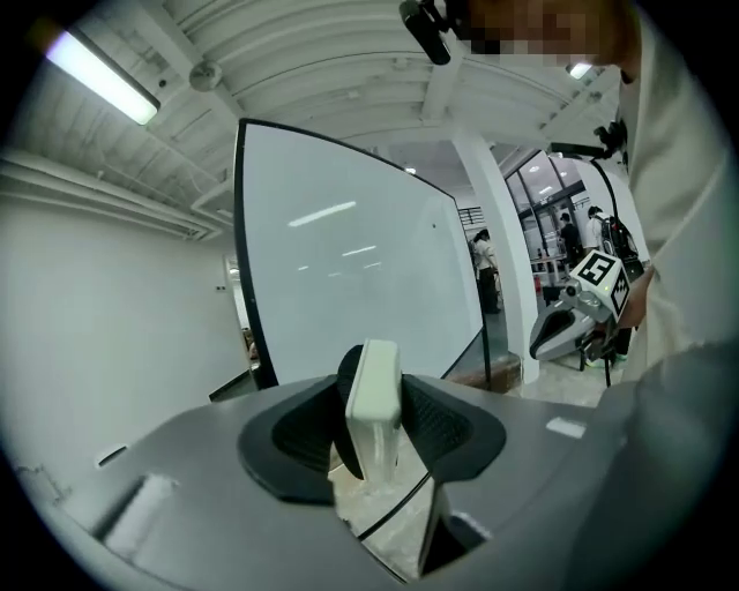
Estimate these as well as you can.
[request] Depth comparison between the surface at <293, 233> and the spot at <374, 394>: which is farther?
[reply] surface at <293, 233>
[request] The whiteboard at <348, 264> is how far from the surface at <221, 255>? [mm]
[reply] 3263
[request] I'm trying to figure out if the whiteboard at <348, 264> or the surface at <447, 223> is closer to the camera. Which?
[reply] whiteboard at <348, 264>
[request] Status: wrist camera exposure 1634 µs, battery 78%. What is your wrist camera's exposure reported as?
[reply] The wrist camera exposure is reported as 1634 µs.
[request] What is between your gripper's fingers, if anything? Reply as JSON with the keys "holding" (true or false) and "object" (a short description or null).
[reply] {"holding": true, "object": "pale, whitish block-shaped object"}
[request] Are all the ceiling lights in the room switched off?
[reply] No, they are on.
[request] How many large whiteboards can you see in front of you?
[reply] There is one large whiteboard.
